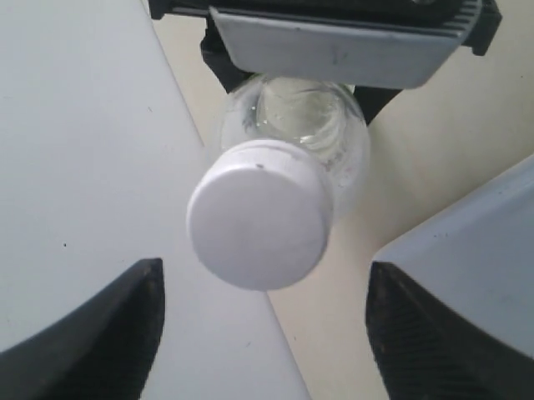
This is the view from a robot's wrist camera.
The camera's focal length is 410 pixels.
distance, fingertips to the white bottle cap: 2.6 cm.
